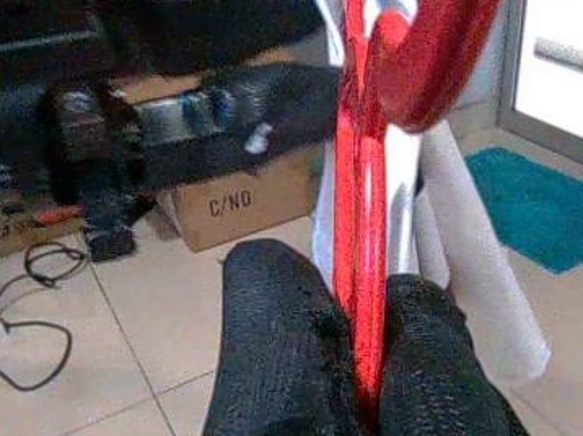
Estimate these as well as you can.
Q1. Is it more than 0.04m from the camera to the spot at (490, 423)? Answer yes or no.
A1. yes

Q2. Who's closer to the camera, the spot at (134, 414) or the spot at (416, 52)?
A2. spot at (416, 52)

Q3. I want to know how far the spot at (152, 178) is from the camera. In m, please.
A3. 0.175

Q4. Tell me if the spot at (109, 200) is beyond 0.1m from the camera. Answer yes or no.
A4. yes

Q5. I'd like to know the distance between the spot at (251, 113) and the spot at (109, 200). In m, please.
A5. 0.044

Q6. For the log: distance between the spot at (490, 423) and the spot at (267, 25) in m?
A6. 0.151

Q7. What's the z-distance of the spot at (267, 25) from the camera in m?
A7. 0.191

